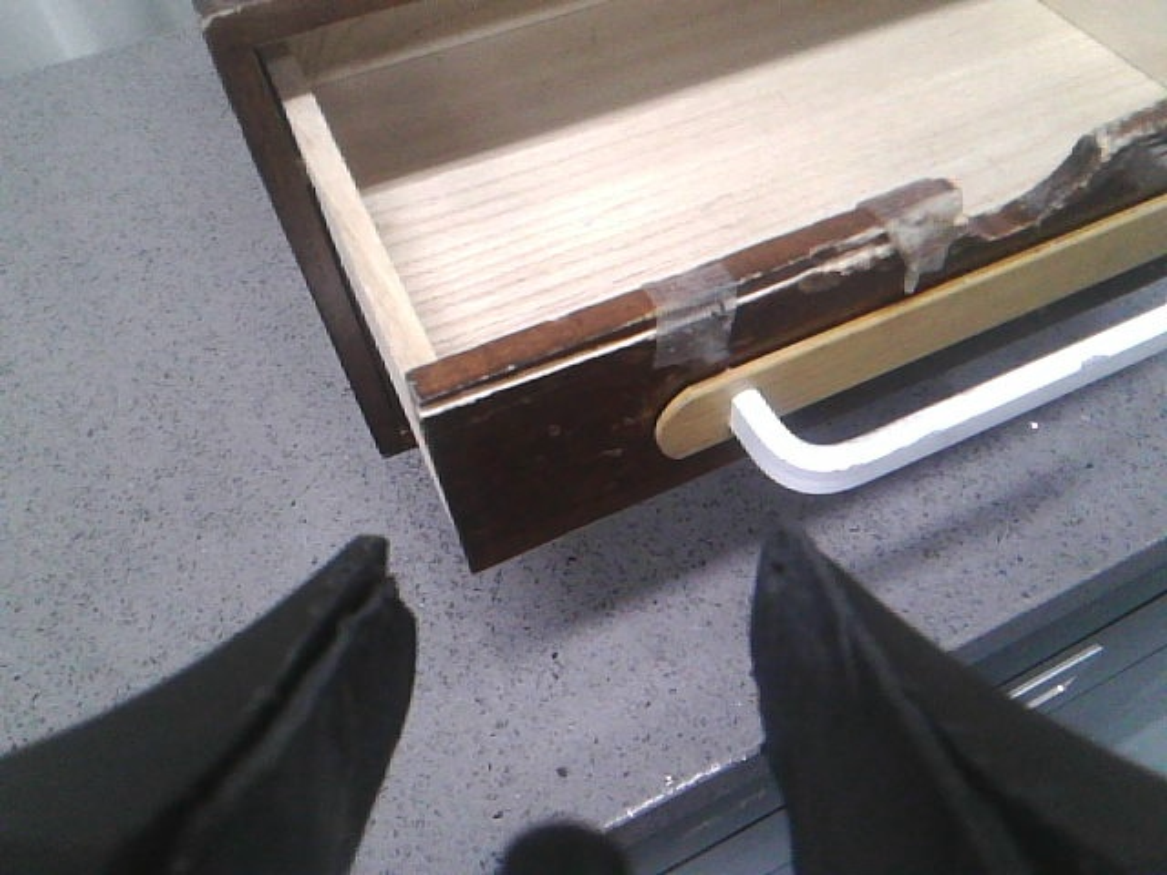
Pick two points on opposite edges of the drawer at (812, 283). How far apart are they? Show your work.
Real size ≈ 25.2 cm
Endpoints: (309, 283), (1091, 283)
Size in the image = 1091 - 309 = 782 px
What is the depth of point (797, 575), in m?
0.107
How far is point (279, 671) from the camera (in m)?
0.080
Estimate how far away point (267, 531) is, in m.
0.386
